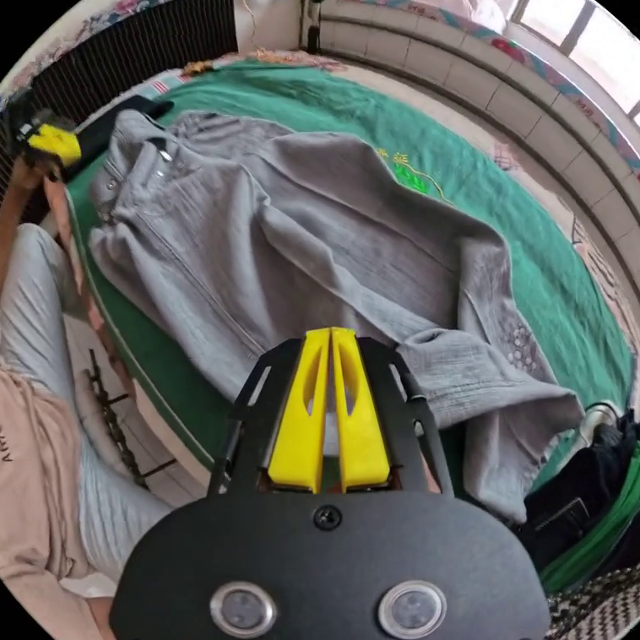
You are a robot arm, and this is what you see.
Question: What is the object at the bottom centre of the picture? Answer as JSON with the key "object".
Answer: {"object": "black gripper with yellow fingers"}

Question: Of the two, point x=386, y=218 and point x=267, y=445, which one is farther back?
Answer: point x=386, y=218

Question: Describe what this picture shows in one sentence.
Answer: A wide-angle view from above a black gripper with yellow fingers shows a gray garment spread on a green cloth, with a person at the left and tiled surfaces in the background.

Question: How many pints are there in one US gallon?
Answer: Eight pints

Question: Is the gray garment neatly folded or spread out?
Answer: It is spread out loosely, with wrinkles.

